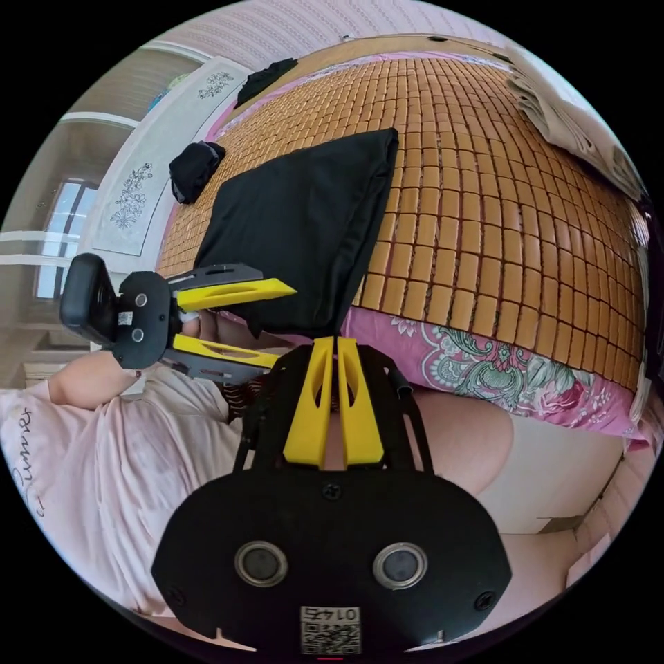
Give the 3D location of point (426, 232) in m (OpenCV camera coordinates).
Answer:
(0.124, -0.136, 0.212)

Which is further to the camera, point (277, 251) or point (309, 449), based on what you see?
point (277, 251)

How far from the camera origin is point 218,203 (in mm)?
430

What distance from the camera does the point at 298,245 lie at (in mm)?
292

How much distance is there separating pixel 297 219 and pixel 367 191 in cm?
12.5

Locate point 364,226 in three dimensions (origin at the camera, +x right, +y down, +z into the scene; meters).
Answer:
(0.045, -0.152, 0.237)

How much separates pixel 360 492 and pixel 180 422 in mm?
390

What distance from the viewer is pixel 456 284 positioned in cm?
19.7

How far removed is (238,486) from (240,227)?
48.1 cm

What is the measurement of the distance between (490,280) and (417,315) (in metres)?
0.102

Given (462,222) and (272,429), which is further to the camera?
(462,222)

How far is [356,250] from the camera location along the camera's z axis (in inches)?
9.58

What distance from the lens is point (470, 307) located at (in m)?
0.190

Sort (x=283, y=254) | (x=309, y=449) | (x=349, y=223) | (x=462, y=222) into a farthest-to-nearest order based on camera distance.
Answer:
(x=283, y=254) → (x=349, y=223) → (x=462, y=222) → (x=309, y=449)

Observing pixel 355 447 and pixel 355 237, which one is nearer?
pixel 355 447

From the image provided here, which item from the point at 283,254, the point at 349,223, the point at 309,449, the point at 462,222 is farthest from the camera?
the point at 283,254

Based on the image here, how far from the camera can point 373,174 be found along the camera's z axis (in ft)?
0.718

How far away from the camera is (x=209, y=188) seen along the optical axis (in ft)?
1.820

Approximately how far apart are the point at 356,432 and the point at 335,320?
0.207m

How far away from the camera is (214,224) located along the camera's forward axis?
43.4 cm

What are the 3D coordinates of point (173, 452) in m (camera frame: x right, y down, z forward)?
(-0.258, 0.186, 0.220)

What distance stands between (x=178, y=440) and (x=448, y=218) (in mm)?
535

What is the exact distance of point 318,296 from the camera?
277 mm
